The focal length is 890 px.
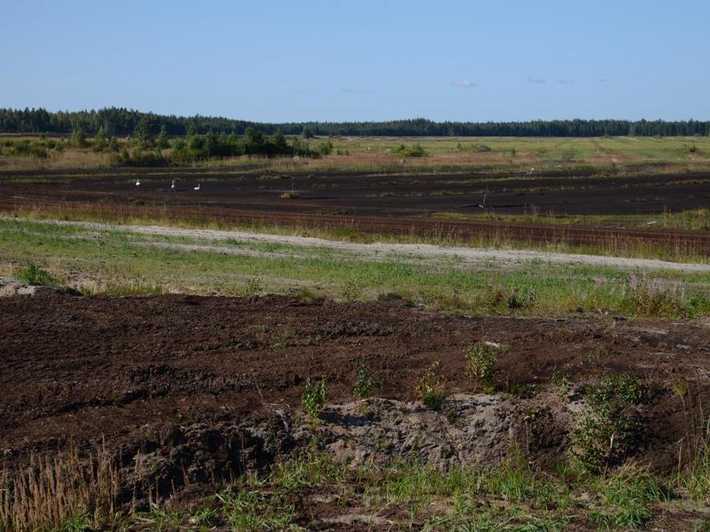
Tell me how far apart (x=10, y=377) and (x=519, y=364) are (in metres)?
5.72

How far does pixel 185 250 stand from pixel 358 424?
18428 mm

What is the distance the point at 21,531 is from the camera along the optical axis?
699 cm

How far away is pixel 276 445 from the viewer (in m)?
8.40

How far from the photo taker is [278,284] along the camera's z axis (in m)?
19.2

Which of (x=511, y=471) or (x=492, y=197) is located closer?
(x=511, y=471)

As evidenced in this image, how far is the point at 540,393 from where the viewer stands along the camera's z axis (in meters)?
9.25

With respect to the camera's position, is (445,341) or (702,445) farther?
(445,341)

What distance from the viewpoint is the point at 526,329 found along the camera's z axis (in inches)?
525

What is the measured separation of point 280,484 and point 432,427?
1.67 meters

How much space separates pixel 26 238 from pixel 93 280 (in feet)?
34.3

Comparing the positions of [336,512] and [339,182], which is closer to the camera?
[336,512]

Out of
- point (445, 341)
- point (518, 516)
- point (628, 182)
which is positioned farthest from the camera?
point (628, 182)

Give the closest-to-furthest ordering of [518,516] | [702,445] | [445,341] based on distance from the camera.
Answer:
[518,516], [702,445], [445,341]

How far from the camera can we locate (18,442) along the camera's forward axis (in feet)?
26.2

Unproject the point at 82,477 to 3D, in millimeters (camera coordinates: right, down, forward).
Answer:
(-2246, 1746, 7340)

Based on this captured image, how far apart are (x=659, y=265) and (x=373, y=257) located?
26.2 feet

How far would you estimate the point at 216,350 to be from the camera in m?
11.5

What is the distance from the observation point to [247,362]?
1079cm

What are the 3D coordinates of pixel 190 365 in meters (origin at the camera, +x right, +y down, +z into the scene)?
(-1.95, 1.18, 10.60)

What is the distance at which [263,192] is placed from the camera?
64.1 metres

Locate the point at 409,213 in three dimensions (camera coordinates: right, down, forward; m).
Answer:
(2.95, -2.83, 48.15)

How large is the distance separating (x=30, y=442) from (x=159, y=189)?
6186 centimetres
